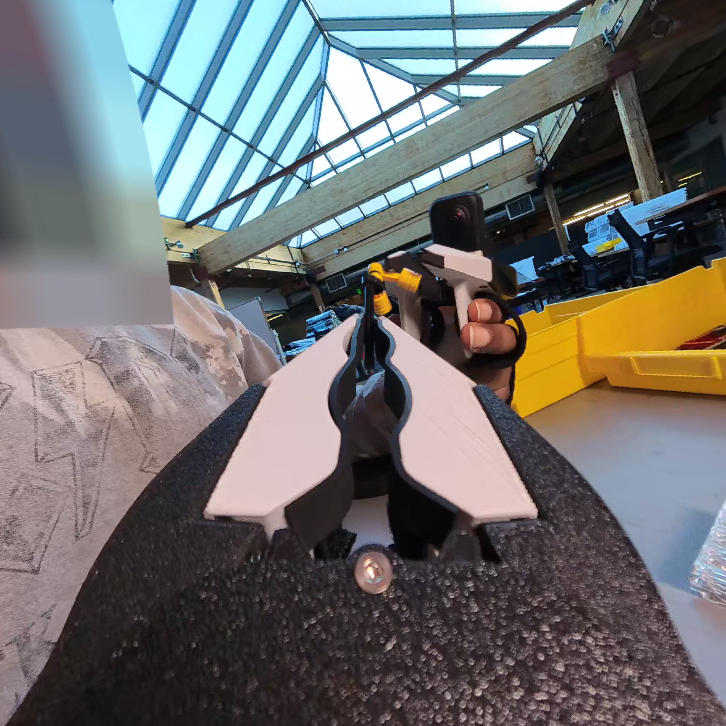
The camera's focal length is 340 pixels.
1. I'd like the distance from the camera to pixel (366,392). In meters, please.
approximately 0.351 meters
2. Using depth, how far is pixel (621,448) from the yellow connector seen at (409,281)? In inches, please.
approximately 11.1 inches
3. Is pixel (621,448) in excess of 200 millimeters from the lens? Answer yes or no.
yes
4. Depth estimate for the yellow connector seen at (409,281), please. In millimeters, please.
approximately 164 millimeters
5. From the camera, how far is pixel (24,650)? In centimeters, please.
approximately 16.4 centimeters
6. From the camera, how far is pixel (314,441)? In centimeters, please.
approximately 8.0 centimeters
